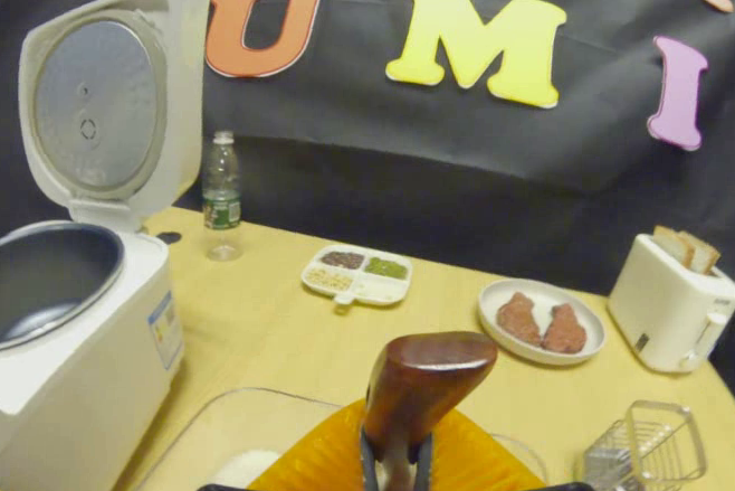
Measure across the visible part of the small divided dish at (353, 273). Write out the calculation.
Physical size ~ 16.6 cm
Edge pixels: (305, 267), (408, 287)
Apparent size = sqrt((408 - 305)**2 + (287 - 267)**2) = 105 px
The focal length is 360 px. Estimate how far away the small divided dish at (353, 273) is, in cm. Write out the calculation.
Depth = focal length * physical size / apparent size = 360 * 16.6 / 105 = 56.9 cm
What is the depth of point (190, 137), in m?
0.225
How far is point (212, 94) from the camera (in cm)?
67.6
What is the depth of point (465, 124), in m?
0.662
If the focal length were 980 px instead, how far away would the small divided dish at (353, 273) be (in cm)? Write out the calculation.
Depth = focal length * physical size / apparent size = 980 * 16.6 / 105 = 154.9 cm
